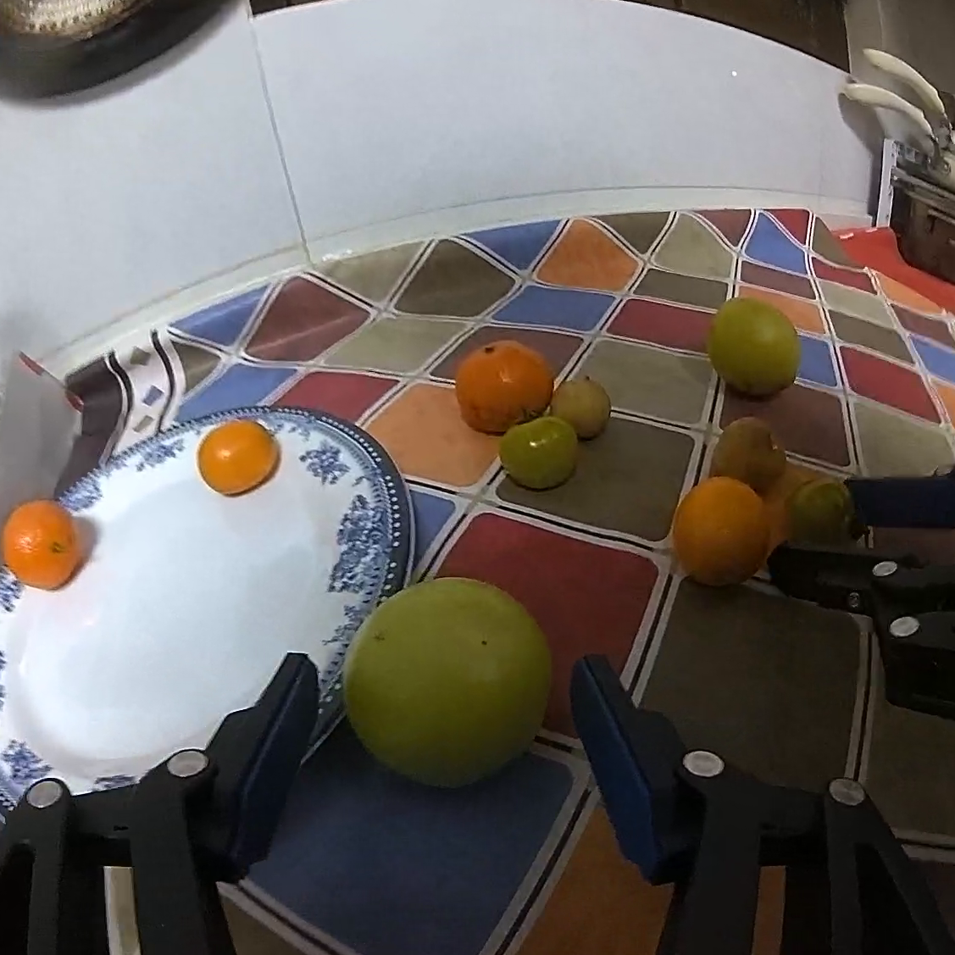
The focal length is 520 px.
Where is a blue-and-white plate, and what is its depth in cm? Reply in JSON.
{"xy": [163, 632], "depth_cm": 17.3}
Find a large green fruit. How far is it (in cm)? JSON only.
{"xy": [447, 678], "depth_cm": 10.2}
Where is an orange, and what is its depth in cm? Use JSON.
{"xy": [720, 529], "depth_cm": 14.0}
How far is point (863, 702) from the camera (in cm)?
11.4
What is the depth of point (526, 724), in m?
0.107
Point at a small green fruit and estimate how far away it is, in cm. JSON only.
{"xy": [818, 510], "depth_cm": 14.2}
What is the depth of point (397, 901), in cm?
10.5
